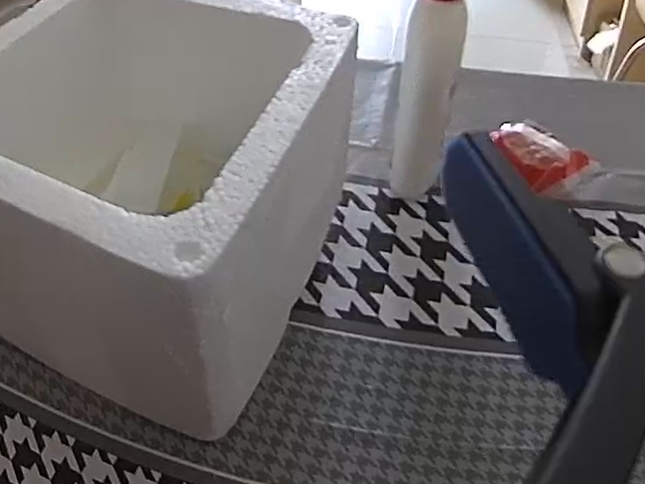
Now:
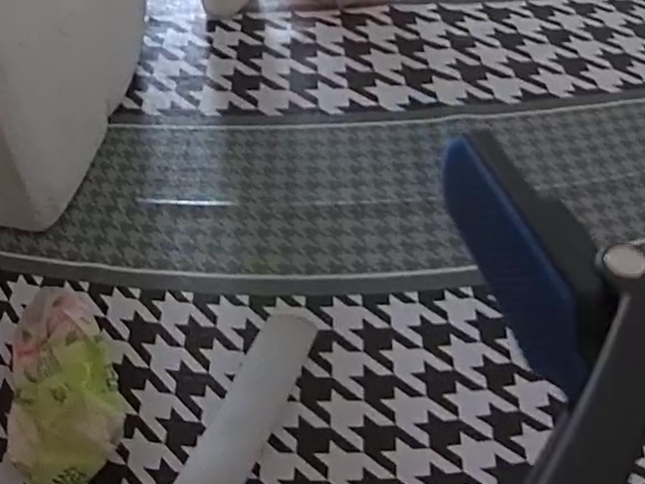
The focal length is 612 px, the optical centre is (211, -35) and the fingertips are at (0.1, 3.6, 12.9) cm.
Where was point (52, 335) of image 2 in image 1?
out of view
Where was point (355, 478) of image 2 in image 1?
out of view
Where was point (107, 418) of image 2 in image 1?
out of view
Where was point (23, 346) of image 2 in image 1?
out of view
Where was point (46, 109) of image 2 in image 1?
[244, 344]
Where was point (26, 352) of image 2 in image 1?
out of view
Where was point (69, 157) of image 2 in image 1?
[250, 374]
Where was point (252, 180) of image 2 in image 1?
[424, 411]
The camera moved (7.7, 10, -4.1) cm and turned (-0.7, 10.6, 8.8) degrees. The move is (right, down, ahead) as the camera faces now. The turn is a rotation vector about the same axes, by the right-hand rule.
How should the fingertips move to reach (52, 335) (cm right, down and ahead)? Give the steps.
Same point in image 1: out of view, so can't triangulate
Estimated depth ≈ 19.6 cm
Right of the camera ≈ -6.1 cm
Down from the camera ≈ 14.1 cm
From the fingertips = (right, down, depth) - fingertips = (-6.1, 14.1, 19.6) - (0.1, 3.6, 12.9) = (-6.2, 10.5, 6.7) cm
Would closing now pinch that exact spot? no
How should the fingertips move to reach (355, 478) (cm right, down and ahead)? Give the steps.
Same point in image 1: out of view, so can't triangulate
Estimated depth ≈ 15.3 cm
Right of the camera ≈ 5.1 cm
Down from the camera ≈ 18.0 cm
From the fingertips = (right, down, depth) - fingertips = (5.1, 18.0, 15.3) - (0.1, 3.6, 12.9) = (5.0, 14.4, 2.4) cm
Would closing now pinch that exact spot? no
